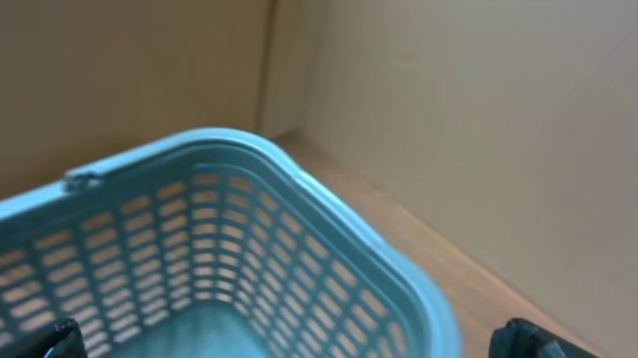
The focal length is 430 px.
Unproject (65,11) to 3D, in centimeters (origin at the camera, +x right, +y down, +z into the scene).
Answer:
(-29.7, -19.7, 49.3)

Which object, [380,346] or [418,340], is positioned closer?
[418,340]

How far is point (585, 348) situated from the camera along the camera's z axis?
2.157 feet

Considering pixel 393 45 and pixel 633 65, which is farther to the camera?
pixel 393 45

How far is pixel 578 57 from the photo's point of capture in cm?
53.4

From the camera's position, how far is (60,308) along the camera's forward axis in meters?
0.388

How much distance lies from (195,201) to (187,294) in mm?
147

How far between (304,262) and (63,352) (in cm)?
32.9

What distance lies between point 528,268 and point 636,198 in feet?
0.634

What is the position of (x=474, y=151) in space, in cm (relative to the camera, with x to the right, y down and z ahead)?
(23.8, -4.3, 67.8)

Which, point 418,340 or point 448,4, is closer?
point 418,340

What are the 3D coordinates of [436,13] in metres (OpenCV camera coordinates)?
(0.168, -0.238, 0.637)

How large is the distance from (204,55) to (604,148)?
56.8 centimetres

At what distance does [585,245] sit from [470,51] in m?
0.314

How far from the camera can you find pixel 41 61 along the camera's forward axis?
0.504 m

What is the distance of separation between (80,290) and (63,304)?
1.9 cm

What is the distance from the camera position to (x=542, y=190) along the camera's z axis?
0.628m

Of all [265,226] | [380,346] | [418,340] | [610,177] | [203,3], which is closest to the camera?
[418,340]

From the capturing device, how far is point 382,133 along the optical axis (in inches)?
31.23

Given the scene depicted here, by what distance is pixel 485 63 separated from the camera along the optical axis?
2.017ft

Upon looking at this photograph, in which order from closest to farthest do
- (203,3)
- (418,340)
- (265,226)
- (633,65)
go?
(418,340) → (265,226) → (633,65) → (203,3)

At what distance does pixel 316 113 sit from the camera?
2.941 feet

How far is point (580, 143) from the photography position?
0.570 m
